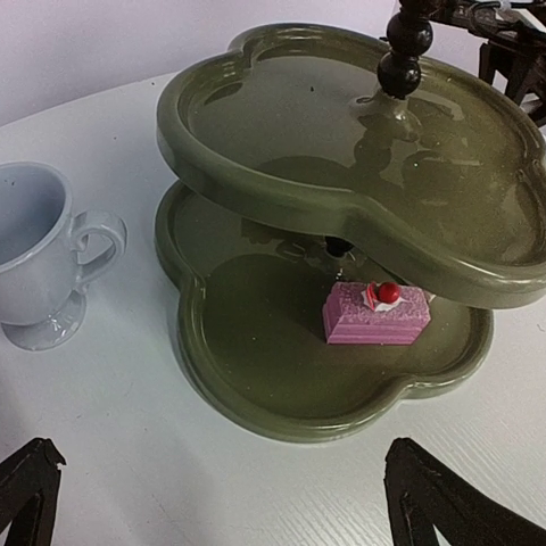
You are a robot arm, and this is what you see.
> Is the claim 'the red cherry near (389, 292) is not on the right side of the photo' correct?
no
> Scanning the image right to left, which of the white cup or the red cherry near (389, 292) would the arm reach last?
the white cup
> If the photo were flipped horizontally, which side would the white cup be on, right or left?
right
